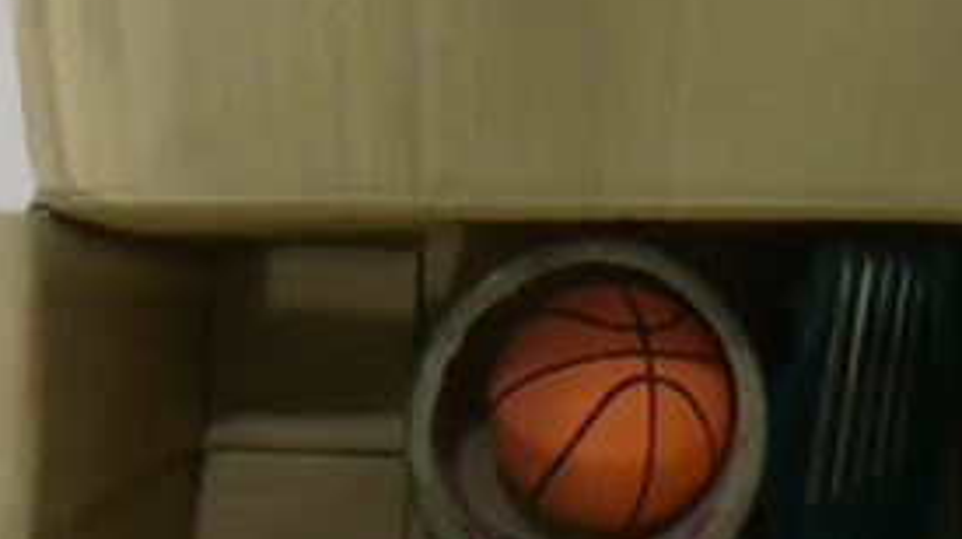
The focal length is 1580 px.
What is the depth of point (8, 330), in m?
0.28
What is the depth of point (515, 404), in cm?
37.3
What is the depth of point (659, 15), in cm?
26.6
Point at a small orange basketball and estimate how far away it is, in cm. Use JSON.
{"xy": [606, 407], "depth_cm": 36.5}
